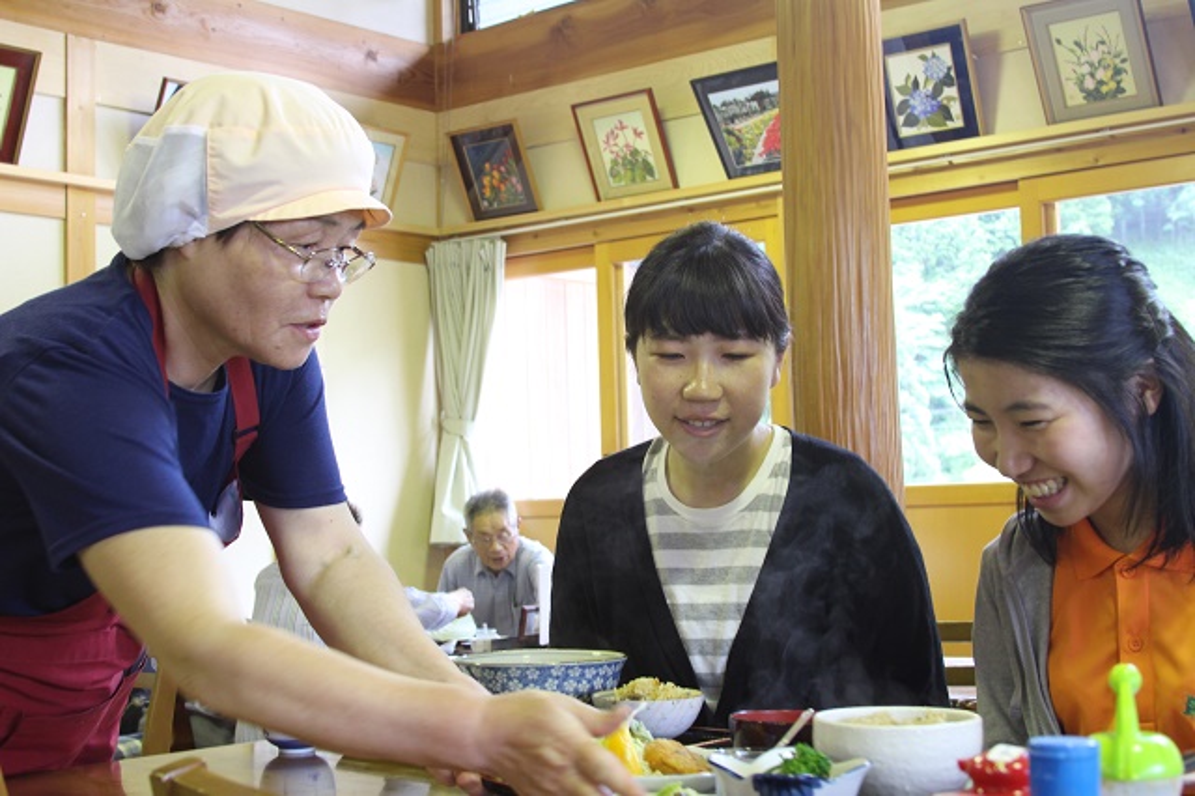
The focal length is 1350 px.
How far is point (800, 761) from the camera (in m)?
1.121
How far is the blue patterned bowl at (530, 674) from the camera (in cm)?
165.1
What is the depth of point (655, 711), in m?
1.585
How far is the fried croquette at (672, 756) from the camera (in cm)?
135.4
